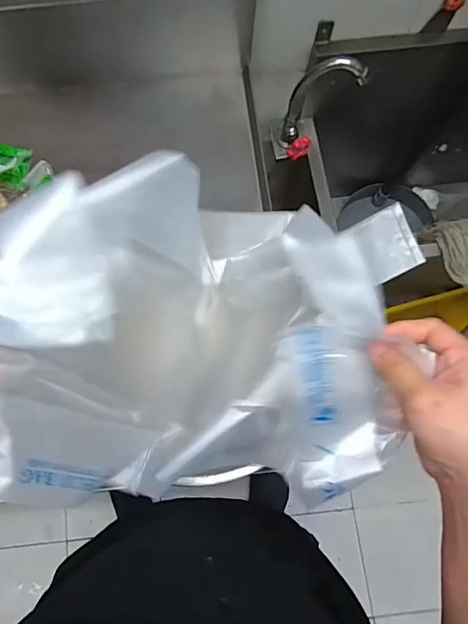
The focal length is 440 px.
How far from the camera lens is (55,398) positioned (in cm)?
34.2

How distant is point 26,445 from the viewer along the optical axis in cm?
31.9

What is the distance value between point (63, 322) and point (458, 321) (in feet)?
3.858

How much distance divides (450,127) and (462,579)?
907 mm

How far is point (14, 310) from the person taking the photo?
30.1 cm

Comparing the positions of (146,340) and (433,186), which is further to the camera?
(433,186)

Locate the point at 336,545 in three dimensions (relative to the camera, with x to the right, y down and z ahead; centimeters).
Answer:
(30.2, 69.6, 131.0)

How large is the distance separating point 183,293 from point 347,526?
121.3cm

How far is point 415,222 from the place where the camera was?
123.9 centimetres

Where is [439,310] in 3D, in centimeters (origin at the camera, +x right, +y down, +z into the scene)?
(57.8, -0.2, 129.3)

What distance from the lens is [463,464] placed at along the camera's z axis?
33.2 centimetres

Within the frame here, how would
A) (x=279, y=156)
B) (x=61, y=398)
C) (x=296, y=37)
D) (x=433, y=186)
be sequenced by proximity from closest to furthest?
(x=61, y=398)
(x=296, y=37)
(x=279, y=156)
(x=433, y=186)

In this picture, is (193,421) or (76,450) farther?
(193,421)

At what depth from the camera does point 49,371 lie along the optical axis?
13.17 inches

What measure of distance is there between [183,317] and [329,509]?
113.1 cm

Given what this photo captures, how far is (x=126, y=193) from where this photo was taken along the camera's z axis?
0.333 metres

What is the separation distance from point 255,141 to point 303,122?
275mm

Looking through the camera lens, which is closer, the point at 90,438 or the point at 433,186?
the point at 90,438

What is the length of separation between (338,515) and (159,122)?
118.0cm

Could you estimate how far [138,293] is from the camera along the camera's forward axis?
1.226ft

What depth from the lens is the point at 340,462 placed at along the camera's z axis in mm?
367

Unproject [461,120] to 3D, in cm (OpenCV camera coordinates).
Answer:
(46.0, -38.6, 94.4)

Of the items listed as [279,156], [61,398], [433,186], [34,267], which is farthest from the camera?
[433,186]
